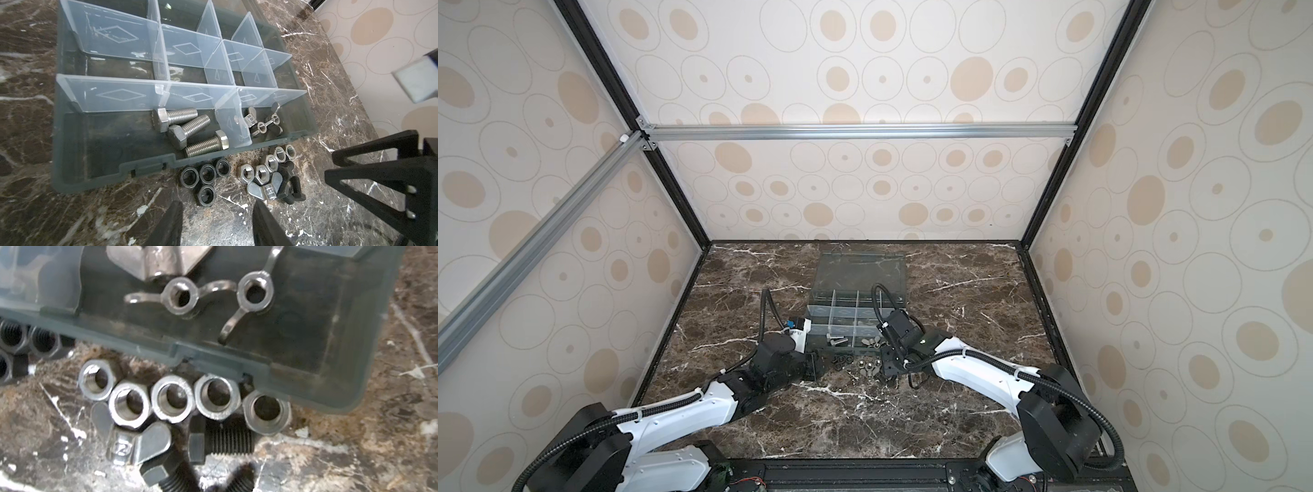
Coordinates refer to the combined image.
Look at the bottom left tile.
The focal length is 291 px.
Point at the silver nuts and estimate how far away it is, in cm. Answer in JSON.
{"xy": [173, 416], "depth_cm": 15.3}
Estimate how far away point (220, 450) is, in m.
0.146
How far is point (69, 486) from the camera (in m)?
0.178
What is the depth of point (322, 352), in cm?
15.0
